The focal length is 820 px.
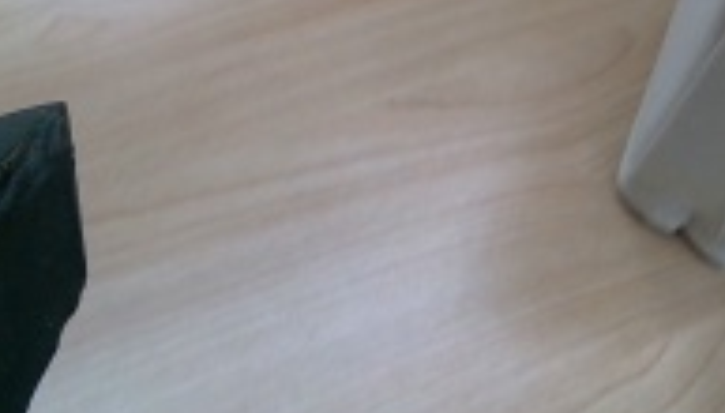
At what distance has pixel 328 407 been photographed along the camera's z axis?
0.193 m

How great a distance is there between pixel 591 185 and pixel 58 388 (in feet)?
0.510

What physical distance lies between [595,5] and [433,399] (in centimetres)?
16.0

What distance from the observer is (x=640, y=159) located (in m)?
0.229

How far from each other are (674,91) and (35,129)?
175mm

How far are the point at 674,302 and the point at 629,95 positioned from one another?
0.073 meters

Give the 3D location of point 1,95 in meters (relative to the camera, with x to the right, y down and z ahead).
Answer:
(-0.097, -0.030, 0.215)

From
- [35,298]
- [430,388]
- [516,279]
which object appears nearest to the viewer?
[35,298]

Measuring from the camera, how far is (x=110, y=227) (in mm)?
203

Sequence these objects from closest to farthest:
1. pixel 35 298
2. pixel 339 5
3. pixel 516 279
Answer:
pixel 35 298 < pixel 516 279 < pixel 339 5

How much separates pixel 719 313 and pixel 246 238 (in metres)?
0.132

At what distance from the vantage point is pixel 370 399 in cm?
19.6

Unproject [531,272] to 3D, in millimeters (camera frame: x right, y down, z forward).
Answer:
(46, 17, 223)

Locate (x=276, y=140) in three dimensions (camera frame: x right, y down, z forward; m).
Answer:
(-0.024, -0.019, 0.227)

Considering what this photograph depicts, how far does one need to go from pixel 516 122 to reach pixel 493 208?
0.034m

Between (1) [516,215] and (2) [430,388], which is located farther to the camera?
(1) [516,215]

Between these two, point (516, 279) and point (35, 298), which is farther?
point (516, 279)

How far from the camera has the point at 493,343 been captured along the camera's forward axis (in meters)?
0.210

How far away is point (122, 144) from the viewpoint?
0.216m

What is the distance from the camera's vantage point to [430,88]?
0.818 ft

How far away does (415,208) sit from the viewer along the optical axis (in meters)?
0.226

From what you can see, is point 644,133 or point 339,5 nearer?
point 644,133

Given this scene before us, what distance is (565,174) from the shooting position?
0.800ft
